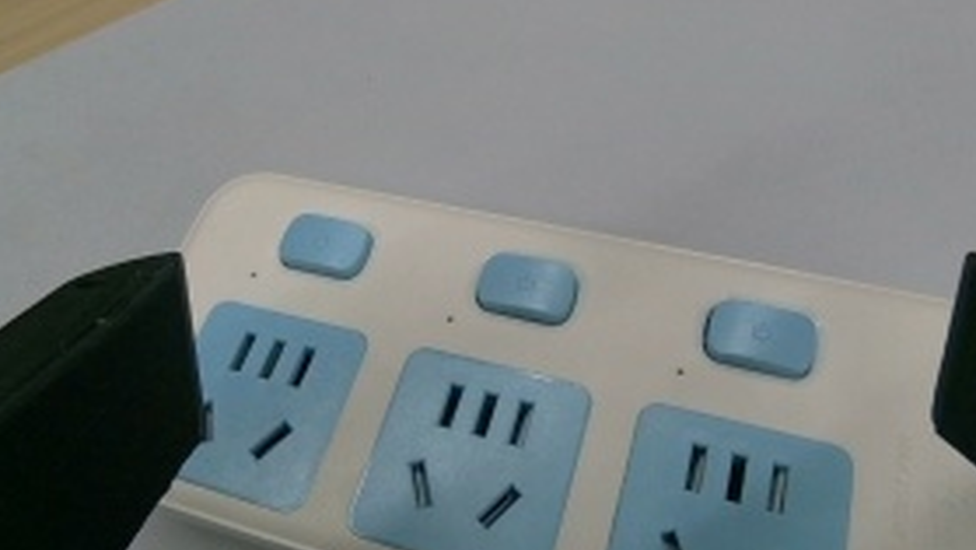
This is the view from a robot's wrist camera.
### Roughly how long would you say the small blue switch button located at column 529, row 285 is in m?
0.018m

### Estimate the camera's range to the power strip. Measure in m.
0.127m

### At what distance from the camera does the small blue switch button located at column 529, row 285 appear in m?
0.141m

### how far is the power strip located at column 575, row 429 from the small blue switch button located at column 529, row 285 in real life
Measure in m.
0.028m

